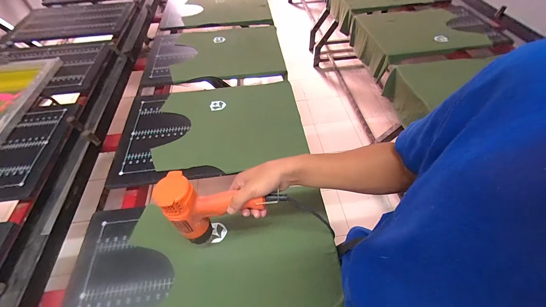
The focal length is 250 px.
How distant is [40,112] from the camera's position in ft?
2.807

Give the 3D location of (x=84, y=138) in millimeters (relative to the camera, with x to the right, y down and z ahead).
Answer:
(-545, -44, 713)

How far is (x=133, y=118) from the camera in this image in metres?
0.828

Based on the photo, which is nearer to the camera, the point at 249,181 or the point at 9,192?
the point at 249,181

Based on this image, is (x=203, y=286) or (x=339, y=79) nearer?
(x=203, y=286)

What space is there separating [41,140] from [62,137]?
0.112 meters

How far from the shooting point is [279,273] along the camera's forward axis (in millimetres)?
561

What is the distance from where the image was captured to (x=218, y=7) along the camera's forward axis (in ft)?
4.557

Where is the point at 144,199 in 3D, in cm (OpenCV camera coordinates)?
(-38.1, 13.6, 73.1)

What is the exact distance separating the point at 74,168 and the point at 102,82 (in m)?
0.465

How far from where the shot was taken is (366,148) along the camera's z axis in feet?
1.492

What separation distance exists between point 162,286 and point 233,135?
1.670ft

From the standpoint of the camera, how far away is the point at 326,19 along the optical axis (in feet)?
6.922

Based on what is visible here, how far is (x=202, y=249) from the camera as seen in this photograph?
573 millimetres

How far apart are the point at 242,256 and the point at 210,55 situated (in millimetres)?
890

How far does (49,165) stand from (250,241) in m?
0.603

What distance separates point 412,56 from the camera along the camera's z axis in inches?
40.59

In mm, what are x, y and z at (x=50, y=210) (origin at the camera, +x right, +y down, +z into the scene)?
(-578, 149, 642)

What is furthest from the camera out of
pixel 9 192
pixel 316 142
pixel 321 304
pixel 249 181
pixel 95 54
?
pixel 316 142

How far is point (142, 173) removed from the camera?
70.3 centimetres

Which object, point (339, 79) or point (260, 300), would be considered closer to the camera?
point (260, 300)

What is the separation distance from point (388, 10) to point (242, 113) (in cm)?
103.6

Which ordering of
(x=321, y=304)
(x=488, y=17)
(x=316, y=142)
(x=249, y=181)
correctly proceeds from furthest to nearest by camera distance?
(x=316, y=142) > (x=488, y=17) > (x=321, y=304) > (x=249, y=181)
